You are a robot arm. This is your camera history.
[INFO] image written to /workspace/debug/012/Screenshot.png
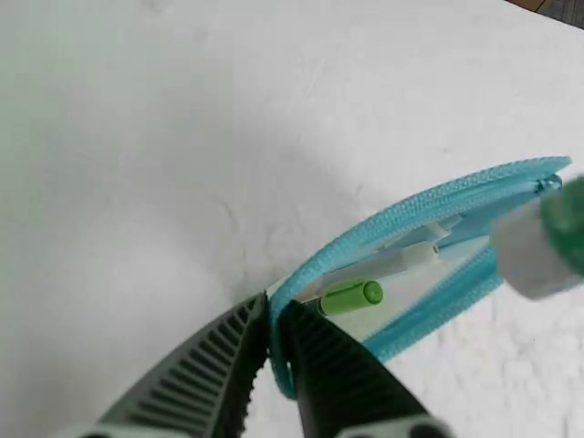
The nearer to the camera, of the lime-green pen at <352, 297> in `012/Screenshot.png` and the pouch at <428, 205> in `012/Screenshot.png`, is the pouch.
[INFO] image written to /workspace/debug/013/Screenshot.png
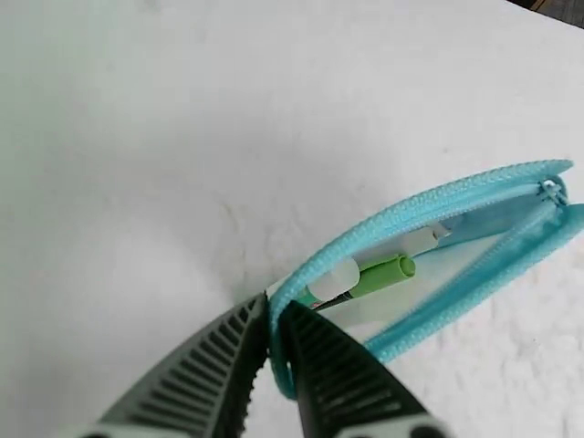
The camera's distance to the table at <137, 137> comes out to 335 millimetres.
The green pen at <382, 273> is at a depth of 211 millimetres.
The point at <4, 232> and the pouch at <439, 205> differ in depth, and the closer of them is the pouch at <439, 205>.
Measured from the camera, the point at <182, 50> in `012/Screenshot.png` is 359 millimetres away.
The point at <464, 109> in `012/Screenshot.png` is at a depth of 364 millimetres.
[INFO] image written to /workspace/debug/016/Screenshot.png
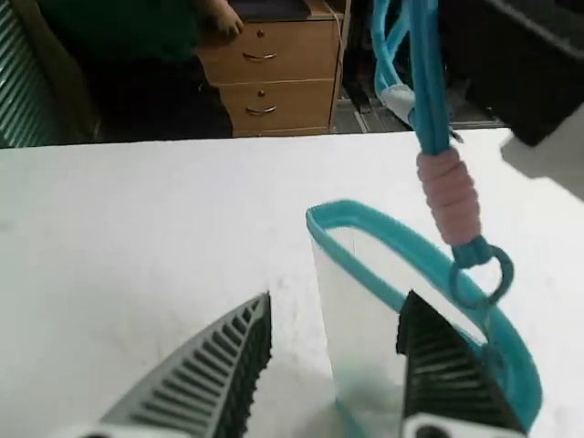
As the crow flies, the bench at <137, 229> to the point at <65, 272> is 82 millimetres.
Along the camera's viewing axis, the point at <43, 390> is 331 millimetres out.
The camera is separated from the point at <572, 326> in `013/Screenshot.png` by 321 millimetres.
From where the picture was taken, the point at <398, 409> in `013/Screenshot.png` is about 87 millimetres away.
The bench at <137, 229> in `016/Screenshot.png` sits 457 millimetres from the camera.
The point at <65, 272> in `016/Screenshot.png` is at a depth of 413 millimetres.
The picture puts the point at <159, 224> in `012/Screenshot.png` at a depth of 318 millimetres.
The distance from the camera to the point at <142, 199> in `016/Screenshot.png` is 488 millimetres.
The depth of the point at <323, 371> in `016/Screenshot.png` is 354 millimetres.
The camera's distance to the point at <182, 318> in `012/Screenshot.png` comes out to 301 millimetres.
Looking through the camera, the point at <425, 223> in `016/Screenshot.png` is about 484 millimetres away.
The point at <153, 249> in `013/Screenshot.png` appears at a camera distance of 312 millimetres.
